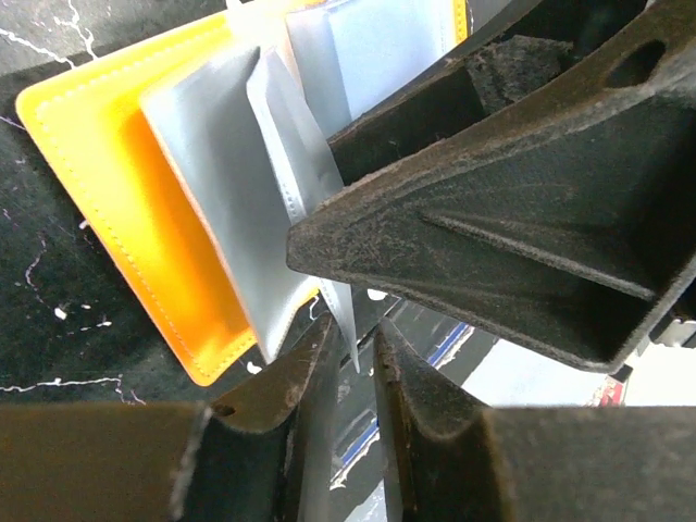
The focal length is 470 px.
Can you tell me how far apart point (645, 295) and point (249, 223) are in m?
0.101

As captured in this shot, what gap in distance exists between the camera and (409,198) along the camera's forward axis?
3.83 inches

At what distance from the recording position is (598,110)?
0.074 metres

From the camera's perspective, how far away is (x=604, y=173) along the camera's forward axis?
0.088 metres

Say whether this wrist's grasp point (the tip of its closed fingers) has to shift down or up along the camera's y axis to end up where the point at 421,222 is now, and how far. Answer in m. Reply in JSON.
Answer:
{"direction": "up", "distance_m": 0.027}

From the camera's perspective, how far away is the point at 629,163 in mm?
86

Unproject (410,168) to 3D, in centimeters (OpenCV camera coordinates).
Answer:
(1.3, -1.9, 9.5)

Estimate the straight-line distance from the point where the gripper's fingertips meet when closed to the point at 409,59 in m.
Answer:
0.096

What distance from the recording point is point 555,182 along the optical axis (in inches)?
3.55

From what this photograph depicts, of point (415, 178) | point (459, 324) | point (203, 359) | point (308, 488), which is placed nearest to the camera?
point (308, 488)

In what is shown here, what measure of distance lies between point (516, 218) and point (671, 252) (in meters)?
0.029

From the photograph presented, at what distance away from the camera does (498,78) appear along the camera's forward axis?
0.120m

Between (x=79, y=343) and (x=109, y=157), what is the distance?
0.057 meters

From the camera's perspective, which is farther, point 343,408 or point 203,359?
point 343,408

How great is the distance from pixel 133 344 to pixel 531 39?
0.478ft

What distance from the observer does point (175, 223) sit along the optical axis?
141 mm

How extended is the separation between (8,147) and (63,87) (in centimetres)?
1.9

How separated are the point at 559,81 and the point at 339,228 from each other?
0.169 ft

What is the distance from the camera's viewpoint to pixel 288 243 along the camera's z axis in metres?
0.111

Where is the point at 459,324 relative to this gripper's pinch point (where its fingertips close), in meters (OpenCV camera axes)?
(0.070, 0.022, 0.152)

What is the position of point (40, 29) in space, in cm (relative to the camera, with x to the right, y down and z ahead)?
(-6.9, -5.2, 10.7)

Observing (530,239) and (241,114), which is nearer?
(530,239)

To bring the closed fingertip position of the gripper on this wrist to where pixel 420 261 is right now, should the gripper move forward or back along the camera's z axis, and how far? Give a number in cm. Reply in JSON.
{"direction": "back", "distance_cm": 4.1}

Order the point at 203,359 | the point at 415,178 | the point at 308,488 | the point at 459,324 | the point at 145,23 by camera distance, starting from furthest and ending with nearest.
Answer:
1. the point at 459,324
2. the point at 203,359
3. the point at 145,23
4. the point at 415,178
5. the point at 308,488

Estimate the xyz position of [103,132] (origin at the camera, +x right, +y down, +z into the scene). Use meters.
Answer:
(-0.061, -0.032, 0.119)

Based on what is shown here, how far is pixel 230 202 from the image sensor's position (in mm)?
131

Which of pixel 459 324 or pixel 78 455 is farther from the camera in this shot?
pixel 459 324
